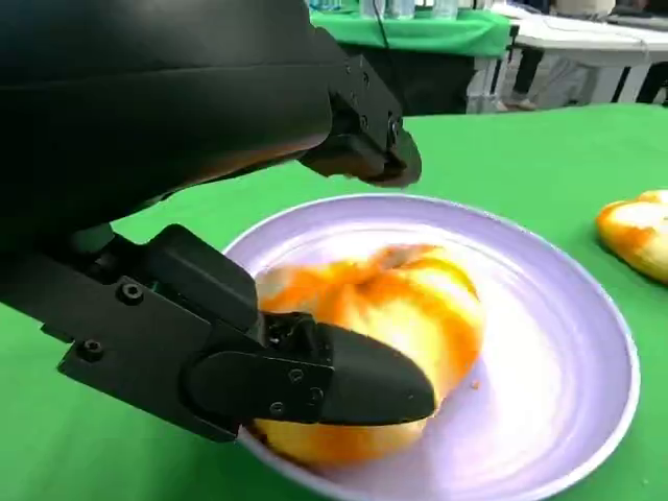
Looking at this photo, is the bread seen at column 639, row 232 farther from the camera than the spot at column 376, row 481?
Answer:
yep
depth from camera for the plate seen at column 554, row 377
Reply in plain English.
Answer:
18.2 centimetres or so.
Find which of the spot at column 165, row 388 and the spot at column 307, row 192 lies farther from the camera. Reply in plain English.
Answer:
The spot at column 307, row 192 is farther.
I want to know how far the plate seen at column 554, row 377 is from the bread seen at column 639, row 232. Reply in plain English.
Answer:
About 14.0 centimetres apart.
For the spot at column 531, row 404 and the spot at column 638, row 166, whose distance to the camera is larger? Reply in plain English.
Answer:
The spot at column 638, row 166 is more distant.
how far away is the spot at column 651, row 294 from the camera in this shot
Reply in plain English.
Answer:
I'd estimate 24.1 centimetres.
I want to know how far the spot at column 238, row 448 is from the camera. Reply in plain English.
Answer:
It's 15.8 centimetres away.
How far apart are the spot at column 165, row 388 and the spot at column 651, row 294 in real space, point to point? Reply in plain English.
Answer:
Around 27.1 centimetres, point to point.
